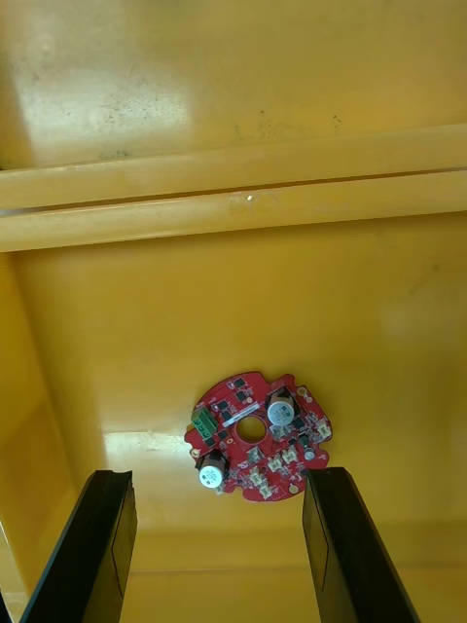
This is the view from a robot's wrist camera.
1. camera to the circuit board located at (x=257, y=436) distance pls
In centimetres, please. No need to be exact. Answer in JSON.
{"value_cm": 25}
